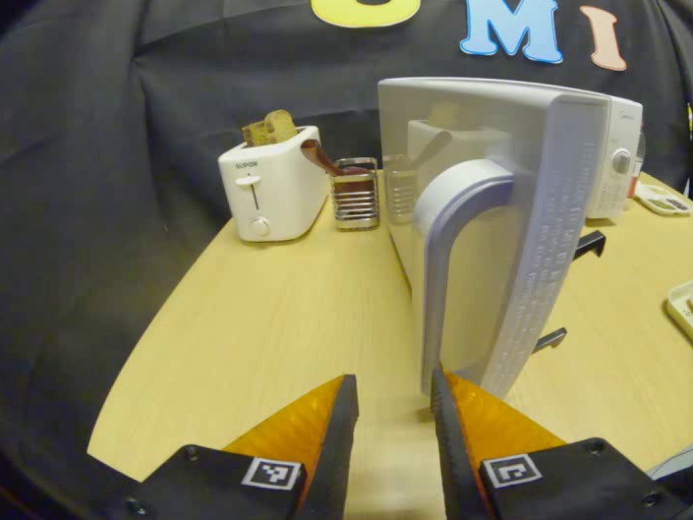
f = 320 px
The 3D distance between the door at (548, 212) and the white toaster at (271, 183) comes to 43.1 cm.
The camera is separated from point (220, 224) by 93.4 cm.
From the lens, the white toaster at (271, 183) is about 46.7 cm away.
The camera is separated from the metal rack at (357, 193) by 51.2 cm.
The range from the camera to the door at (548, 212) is 10.0 cm.
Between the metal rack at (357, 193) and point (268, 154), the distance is 16.4 cm.
